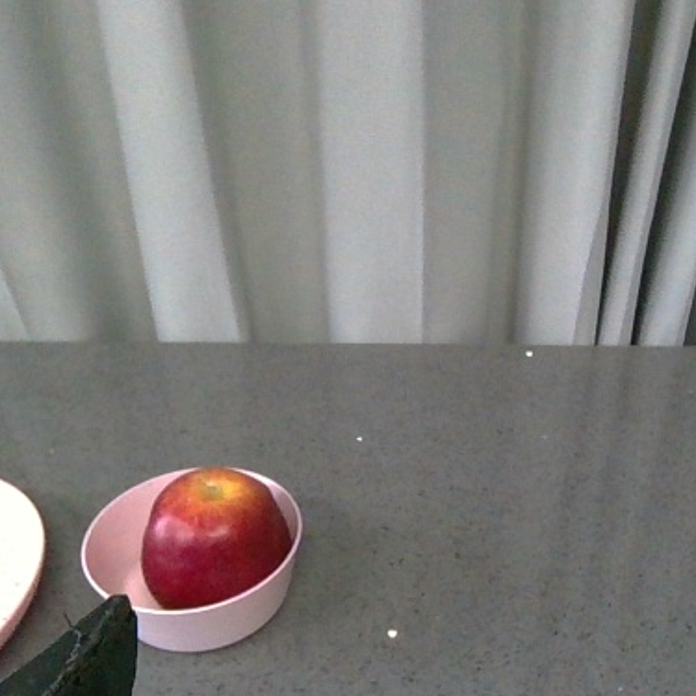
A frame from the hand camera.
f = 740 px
> What's the distance to the apple at (218, 539) from the camera position (mm)? Reply in plain English.
The estimated depth of the apple at (218, 539) from the camera is 378 mm.
> Could you tell me the width of the apple at (218, 539) (mm)? Reply in plain English.
Width-wise, the apple at (218, 539) comes in at 78 mm.
> In this picture, how far from the camera is the bowl at (110, 554) (mm)? Reply in plain English.
From the viewpoint of this photo, the bowl at (110, 554) is 416 mm away.
> Estimate, in the real 3D scene, the distance from the bowl at (110, 554) to the apple at (218, 539). I need it in mm. Reply in plain English.
The distance from the bowl at (110, 554) to the apple at (218, 539) is 81 mm.
